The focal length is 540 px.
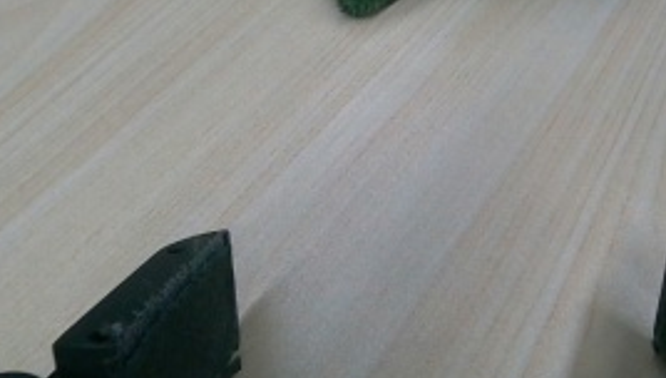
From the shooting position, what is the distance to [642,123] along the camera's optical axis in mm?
122

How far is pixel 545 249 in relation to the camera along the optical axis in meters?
0.108

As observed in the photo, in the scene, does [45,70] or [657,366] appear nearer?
[657,366]

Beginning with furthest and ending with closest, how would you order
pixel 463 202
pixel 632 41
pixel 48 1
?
pixel 48 1 > pixel 632 41 > pixel 463 202

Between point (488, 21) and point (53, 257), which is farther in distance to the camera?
point (488, 21)

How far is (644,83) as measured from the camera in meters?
0.128

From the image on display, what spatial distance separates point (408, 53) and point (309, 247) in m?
0.059

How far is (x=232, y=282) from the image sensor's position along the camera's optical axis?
0.091m

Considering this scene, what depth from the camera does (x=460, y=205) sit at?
0.115 meters

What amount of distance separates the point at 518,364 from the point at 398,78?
0.246 feet

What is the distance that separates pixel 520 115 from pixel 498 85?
0.010 meters

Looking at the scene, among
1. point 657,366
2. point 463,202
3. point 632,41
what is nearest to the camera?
point 657,366

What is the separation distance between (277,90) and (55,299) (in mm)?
67

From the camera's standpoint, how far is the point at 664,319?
3.30 inches

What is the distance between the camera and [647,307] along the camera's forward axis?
0.098m

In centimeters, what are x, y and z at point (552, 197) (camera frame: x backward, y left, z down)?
(-11.4, -4.8, 0.2)

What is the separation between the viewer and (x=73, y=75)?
147 millimetres

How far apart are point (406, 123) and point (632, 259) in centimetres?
5.9

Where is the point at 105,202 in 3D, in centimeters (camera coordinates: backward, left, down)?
(-12.5, 4.9, 0.3)

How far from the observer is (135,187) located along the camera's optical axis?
12.7 centimetres

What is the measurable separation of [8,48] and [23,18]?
1.1cm

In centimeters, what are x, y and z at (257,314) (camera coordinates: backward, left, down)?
(-10.7, 1.5, 2.5)
